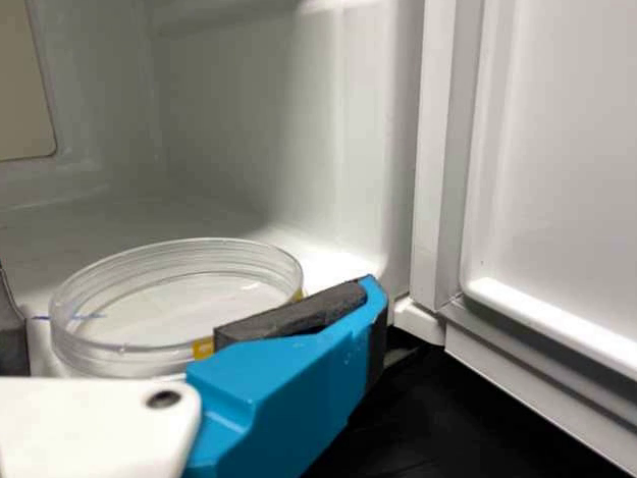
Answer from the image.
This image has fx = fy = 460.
the spot at pixel <479, 358> distance from the incubator at <298, 145>: 14.0 cm
the spot at pixel <394, 354> depth: 23.4 cm
depth of the incubator at <298, 145>: 25.1 cm
